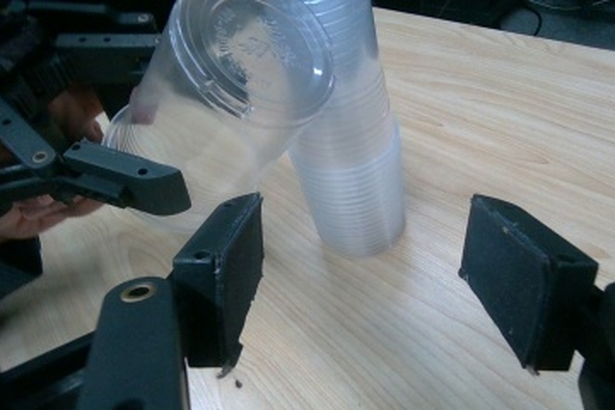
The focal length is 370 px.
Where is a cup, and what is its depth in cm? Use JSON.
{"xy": [233, 89], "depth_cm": 10.0}
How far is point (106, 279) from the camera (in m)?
0.314
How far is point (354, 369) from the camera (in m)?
0.228
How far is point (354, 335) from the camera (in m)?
0.241
